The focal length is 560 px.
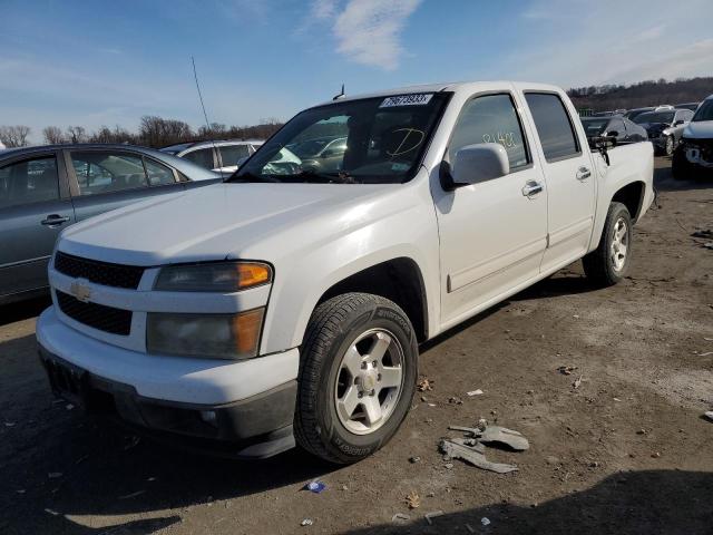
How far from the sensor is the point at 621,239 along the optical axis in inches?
204

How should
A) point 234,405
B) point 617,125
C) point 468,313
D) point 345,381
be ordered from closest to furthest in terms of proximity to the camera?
point 234,405 → point 345,381 → point 468,313 → point 617,125

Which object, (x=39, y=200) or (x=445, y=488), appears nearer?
(x=445, y=488)

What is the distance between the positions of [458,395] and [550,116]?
7.57 feet

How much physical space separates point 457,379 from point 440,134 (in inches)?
59.6

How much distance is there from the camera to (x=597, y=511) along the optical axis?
88.4 inches

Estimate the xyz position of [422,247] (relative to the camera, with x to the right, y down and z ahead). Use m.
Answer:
(0.34, -0.10, 2.86)

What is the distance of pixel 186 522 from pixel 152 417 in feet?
1.71

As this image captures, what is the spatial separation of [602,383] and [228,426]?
2.30 metres

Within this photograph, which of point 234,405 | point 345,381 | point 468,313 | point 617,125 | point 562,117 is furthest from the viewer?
point 617,125

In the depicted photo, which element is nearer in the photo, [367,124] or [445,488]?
[445,488]

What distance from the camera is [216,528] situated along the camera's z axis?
2.30 metres

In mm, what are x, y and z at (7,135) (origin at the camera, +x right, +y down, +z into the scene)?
(-10674, -4035, 16969)

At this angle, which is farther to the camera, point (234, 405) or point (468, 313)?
point (468, 313)

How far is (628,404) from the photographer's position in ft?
10.1

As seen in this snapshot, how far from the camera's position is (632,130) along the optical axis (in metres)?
14.9

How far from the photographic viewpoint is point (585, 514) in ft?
7.34

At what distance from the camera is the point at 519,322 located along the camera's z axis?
4395 millimetres

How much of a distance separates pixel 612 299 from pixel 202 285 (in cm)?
388

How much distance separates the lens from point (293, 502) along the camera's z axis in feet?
8.02

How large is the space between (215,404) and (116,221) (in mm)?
1291

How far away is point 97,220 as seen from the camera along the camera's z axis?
302 centimetres

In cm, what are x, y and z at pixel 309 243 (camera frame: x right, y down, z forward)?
(-20, -10, 235)
